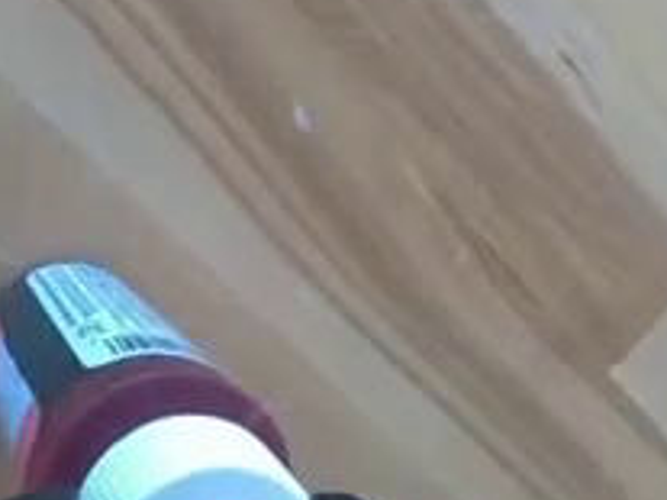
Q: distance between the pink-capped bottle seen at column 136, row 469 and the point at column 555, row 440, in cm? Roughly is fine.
16
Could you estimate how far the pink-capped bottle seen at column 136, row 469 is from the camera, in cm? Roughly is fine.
11
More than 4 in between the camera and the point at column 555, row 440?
Yes
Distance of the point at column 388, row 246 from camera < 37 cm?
Yes
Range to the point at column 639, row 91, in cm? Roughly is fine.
24
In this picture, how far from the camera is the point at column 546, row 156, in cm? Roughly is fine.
23
